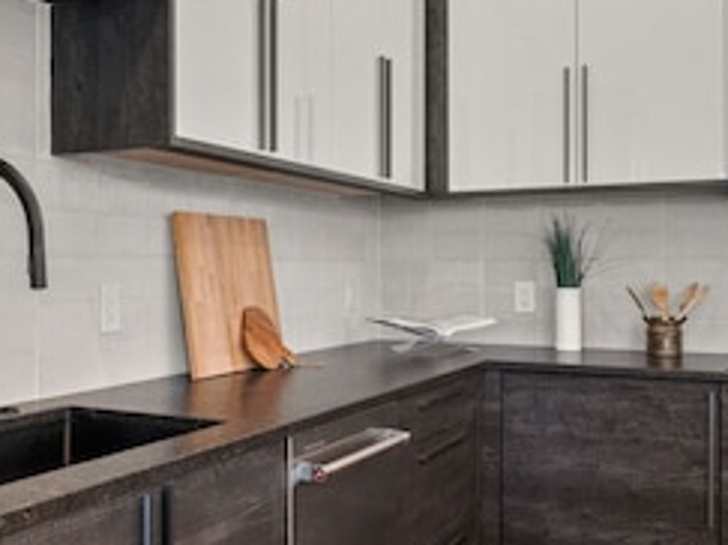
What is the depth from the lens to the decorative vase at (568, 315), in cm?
336.3
